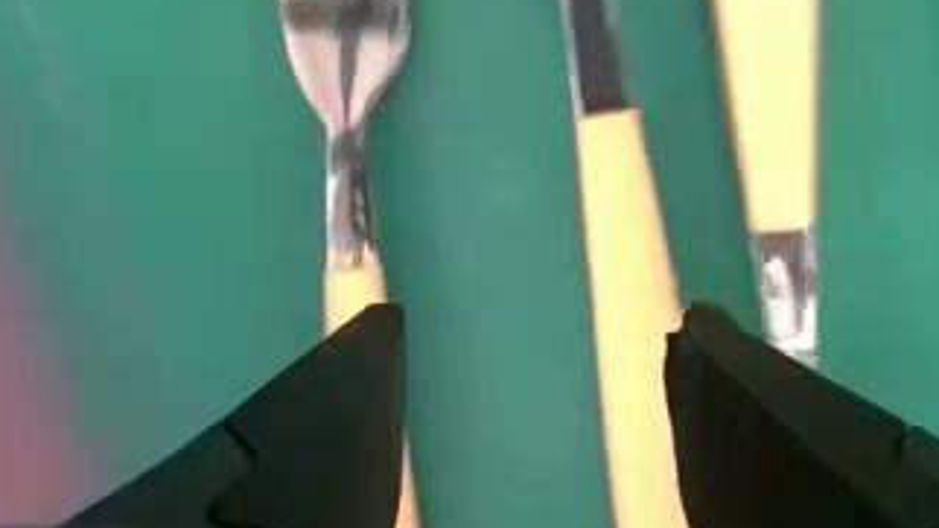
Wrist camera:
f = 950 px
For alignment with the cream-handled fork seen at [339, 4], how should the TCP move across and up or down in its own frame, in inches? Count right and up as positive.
(-1.1, 1.1)

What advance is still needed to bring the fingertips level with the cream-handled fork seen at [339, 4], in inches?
2.6

